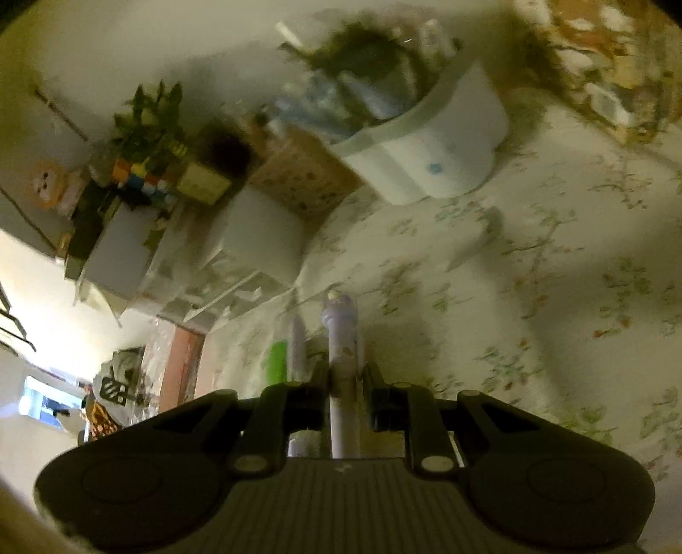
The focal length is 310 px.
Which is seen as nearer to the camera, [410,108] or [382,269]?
[410,108]

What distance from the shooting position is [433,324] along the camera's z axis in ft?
0.692

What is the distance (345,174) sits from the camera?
0.344m

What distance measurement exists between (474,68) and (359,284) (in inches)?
8.05

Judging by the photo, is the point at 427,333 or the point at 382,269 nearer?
the point at 427,333

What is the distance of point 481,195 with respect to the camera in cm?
22.1

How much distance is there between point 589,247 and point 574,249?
0.035 ft

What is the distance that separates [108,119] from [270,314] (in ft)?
1.128

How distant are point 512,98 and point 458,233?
145 mm

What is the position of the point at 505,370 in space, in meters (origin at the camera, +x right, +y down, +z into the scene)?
(0.093, 0.043, 0.162)

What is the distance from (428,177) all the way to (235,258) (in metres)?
0.195

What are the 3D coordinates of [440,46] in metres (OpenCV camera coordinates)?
(0.064, -0.166, 0.155)

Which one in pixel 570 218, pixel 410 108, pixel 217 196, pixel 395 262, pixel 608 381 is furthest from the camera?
pixel 217 196

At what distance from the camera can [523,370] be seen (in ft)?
0.506

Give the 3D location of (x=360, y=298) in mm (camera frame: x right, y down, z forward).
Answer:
(15, 2, 270)

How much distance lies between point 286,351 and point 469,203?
0.590 feet

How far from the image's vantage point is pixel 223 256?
11.73 inches

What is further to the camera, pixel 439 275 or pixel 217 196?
pixel 217 196

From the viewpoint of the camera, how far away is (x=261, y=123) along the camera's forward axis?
28.5 cm

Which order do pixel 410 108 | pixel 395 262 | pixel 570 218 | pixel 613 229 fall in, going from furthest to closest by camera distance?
pixel 395 262 → pixel 410 108 → pixel 570 218 → pixel 613 229

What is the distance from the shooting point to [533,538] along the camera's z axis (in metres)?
0.033

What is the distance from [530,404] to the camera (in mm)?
143

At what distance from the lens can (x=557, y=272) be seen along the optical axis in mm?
159
